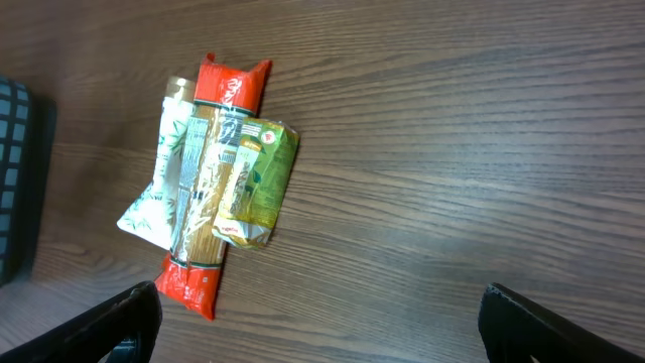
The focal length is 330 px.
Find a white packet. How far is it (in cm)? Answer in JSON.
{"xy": [148, 220], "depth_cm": 40.9}
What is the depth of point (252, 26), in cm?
41.2
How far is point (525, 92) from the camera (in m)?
0.278
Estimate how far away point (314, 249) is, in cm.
34.4
